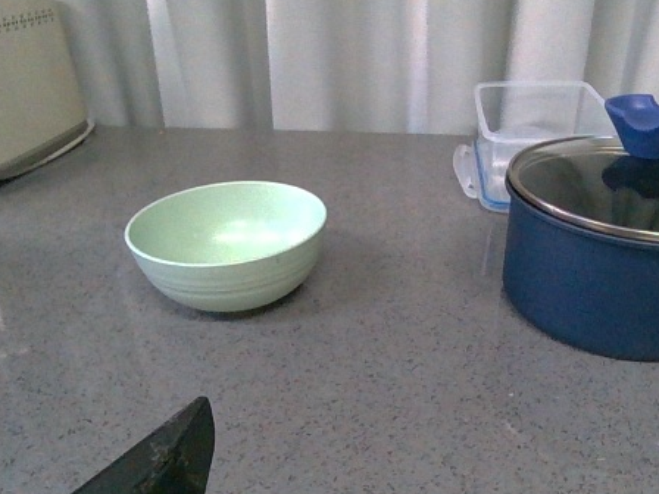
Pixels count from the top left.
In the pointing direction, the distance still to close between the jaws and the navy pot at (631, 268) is 8.2 inches.
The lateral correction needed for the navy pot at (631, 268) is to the right.
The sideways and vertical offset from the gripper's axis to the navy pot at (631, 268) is 4.8 inches to the right and 3.4 inches down.
